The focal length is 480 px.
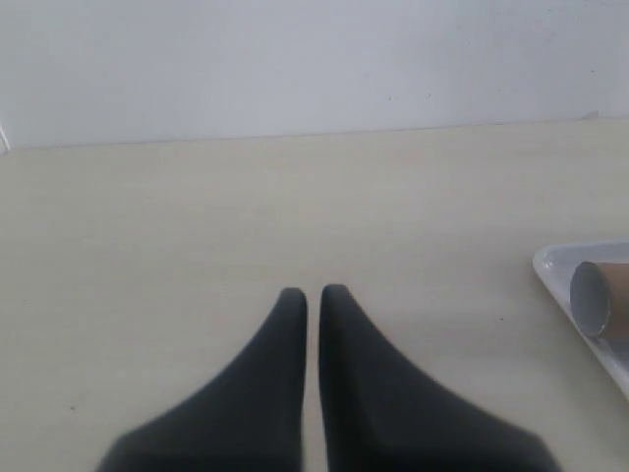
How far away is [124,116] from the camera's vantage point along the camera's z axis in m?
0.68

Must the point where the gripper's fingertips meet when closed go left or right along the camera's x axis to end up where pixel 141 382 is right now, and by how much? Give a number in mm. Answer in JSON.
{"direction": "left", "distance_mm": 123}

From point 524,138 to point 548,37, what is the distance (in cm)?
13.1

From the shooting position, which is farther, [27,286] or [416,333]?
[27,286]

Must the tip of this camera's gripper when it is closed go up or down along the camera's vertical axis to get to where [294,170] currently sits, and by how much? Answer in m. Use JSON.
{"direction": "up", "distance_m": 0.087}

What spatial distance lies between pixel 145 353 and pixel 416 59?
1.647 feet

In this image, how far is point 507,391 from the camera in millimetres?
316

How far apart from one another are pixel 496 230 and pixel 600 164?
8.00 inches

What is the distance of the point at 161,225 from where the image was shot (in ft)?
1.70

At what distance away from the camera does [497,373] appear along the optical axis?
329 millimetres

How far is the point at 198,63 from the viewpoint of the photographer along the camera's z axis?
2.112 feet

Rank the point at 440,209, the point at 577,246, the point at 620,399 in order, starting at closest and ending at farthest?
the point at 620,399 < the point at 577,246 < the point at 440,209

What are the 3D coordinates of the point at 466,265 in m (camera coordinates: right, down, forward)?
(0.135, 0.046, 0.427)

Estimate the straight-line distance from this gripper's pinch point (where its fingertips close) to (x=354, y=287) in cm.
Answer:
29.7

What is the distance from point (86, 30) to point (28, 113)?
154 millimetres

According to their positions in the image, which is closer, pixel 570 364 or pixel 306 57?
pixel 570 364

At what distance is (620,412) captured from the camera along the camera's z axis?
29.8cm

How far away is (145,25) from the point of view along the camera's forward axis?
61.3cm

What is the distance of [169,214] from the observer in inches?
21.12

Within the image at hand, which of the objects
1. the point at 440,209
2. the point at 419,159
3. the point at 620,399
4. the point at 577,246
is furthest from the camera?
the point at 419,159

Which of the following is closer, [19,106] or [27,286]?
[27,286]

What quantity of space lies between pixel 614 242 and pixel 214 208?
1.282 feet

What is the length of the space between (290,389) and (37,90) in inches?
28.06

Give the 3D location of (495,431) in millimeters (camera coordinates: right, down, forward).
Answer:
(22, 26, 58)

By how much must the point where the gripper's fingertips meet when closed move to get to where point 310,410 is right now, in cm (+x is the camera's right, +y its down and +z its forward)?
(-0.3, 9.7, 20.1)

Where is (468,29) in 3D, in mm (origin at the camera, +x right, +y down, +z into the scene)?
(202, -240, 633)

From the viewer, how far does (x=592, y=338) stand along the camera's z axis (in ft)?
1.13
